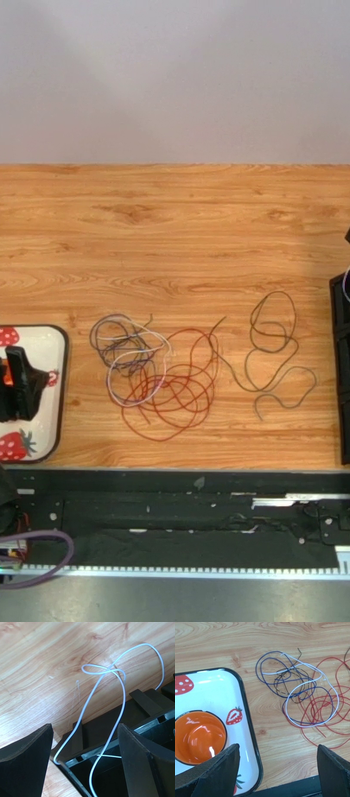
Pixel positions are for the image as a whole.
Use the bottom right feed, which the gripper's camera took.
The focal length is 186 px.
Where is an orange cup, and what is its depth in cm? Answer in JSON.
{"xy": [195, 736], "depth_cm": 35.4}
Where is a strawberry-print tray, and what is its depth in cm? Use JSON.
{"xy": [222, 682], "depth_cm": 39.5}
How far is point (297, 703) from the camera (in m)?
0.423
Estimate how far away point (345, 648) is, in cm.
47.7
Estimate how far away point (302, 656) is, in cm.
44.9
